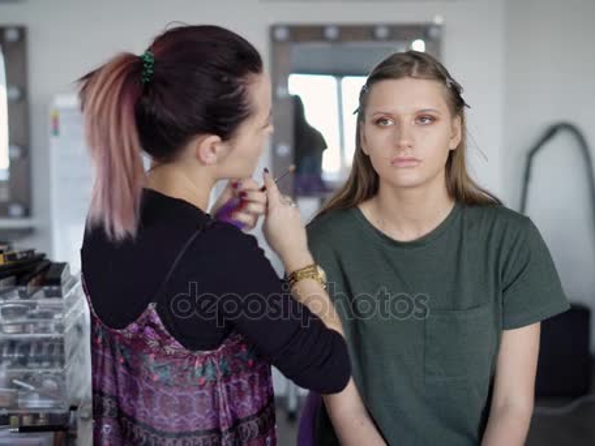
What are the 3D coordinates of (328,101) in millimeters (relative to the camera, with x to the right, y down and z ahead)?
(150, -596, 3710)

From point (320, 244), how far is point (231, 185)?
0.89 feet

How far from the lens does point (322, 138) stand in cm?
376

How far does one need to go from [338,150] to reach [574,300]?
65.9 inches

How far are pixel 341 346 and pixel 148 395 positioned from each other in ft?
0.98

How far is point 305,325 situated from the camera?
3.36ft

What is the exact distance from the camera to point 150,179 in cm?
112

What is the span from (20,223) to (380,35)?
196cm

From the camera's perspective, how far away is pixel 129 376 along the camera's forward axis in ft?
3.75

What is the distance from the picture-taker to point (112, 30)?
3.61 meters

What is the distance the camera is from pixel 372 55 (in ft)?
12.1

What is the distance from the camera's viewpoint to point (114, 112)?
101 cm

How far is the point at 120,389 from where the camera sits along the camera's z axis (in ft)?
3.80

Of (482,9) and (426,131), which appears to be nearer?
(426,131)

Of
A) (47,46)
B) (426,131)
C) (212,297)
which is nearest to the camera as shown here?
(212,297)

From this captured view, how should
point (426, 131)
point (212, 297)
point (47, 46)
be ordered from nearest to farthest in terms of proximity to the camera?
point (212, 297) < point (426, 131) < point (47, 46)

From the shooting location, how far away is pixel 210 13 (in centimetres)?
363

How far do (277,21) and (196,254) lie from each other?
112 inches

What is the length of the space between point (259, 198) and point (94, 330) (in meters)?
0.33

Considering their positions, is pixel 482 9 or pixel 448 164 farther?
pixel 482 9

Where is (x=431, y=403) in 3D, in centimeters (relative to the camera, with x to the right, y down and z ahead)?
(24, 33, 138)

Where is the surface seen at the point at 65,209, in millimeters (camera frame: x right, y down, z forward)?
(-1063, -63, 3488)

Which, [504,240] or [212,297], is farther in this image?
[504,240]
